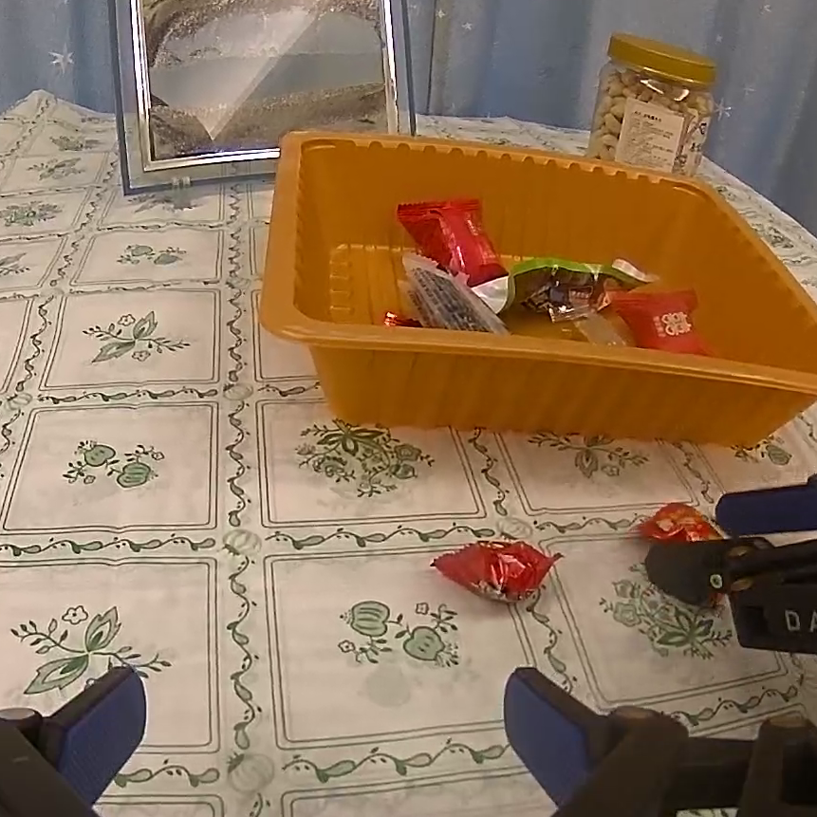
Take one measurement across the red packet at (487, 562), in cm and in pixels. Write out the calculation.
Physical span ≈ 3.1 cm
Edges: (454, 551), (541, 582)
Span in the image = √((541 − 454)² + (582 − 551)²) = 92 px
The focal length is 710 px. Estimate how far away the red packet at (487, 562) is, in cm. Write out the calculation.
Depth = focal length × physical span ÷ span in the image = 710 × 3.1 ÷ 92 = 23.9 cm
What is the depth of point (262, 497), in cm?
26.4
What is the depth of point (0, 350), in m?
0.320
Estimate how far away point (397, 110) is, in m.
0.461
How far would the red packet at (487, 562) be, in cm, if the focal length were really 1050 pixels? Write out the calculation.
Depth = focal length × physical span ÷ span in the image = 1050 × 3.1 ÷ 92 = 35.4 cm
